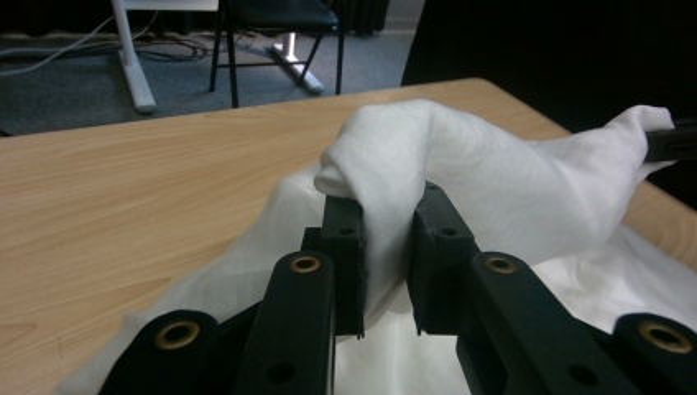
please estimate depth for the point at (427, 224)
No need to be exact.
=> 8 centimeters, roughly.
please estimate depth for the point at (43, 234)
No need to be exact.
=> 25 centimeters, roughly.
please estimate depth for the point at (205, 98)
No need to be exact.
=> 155 centimeters, roughly.
